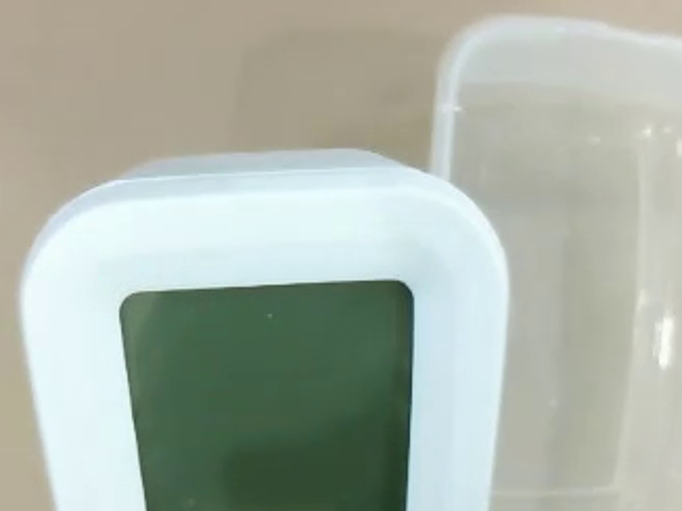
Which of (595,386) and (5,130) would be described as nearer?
(5,130)

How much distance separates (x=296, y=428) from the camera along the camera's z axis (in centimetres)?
9.9

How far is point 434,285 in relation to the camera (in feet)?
0.313

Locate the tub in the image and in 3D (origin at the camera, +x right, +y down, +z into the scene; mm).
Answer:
(622,315), at (188, 37, 484)

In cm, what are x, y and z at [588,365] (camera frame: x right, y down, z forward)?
(16.5, 7.0, 48.3)

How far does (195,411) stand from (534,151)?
414 mm

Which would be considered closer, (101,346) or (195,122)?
(101,346)

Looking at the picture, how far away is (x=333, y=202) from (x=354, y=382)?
0.078 ft

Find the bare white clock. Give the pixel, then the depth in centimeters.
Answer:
(266, 482), 10.0 centimeters

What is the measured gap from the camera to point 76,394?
0.094 meters

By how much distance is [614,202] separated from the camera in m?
0.481

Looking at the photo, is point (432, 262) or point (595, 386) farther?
point (595, 386)

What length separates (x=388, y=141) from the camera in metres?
0.472

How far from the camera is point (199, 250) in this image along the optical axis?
9.2 cm

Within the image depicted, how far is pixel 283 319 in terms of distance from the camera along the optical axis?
0.314ft

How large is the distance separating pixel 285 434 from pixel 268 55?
39.7cm

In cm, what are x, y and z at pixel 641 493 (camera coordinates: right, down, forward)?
(21.4, 16.1, 48.8)

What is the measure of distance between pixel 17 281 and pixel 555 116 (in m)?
0.362

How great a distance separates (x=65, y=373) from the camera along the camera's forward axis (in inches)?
3.67
